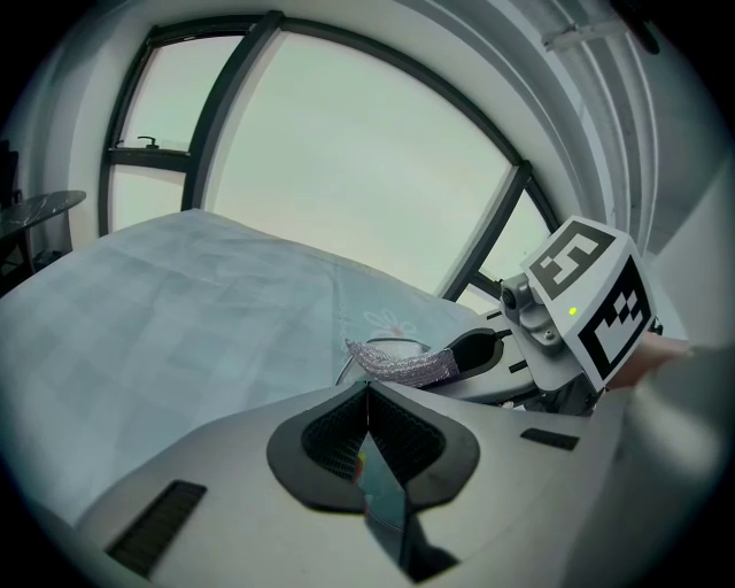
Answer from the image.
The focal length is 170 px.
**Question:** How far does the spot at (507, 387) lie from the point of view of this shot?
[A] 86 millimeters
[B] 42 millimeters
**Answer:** [A] 86 millimeters

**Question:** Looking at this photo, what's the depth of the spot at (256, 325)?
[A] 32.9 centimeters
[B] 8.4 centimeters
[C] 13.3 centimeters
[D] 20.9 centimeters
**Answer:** [D] 20.9 centimeters

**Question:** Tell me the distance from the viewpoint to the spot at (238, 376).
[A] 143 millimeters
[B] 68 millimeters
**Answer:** [A] 143 millimeters

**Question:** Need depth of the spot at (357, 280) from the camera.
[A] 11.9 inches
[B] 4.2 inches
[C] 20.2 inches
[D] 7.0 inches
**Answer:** [C] 20.2 inches

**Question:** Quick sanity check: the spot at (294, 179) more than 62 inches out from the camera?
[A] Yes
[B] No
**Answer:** [B] No

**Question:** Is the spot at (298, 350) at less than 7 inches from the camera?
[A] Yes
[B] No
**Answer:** [B] No

